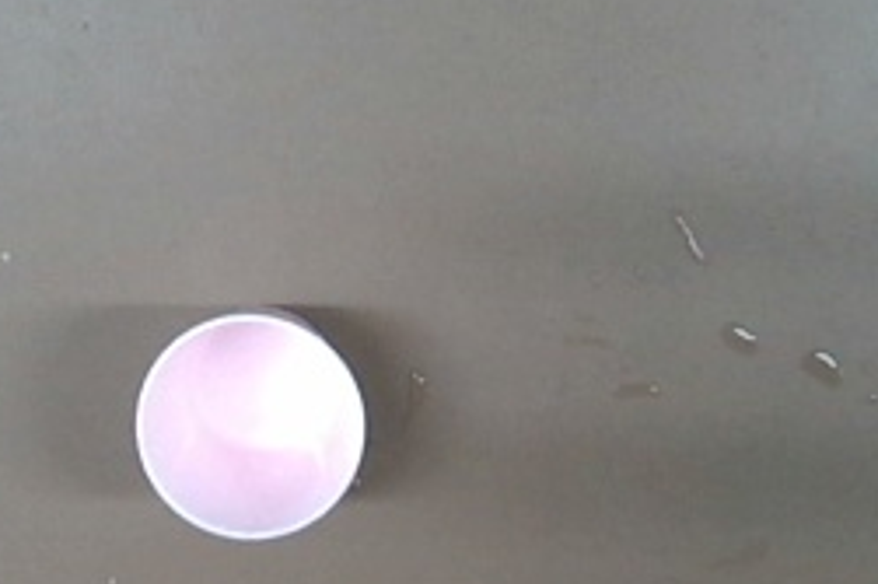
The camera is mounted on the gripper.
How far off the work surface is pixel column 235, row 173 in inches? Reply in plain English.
It's 0.0 inches up.
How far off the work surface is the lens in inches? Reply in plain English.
It's 20.5 inches up.
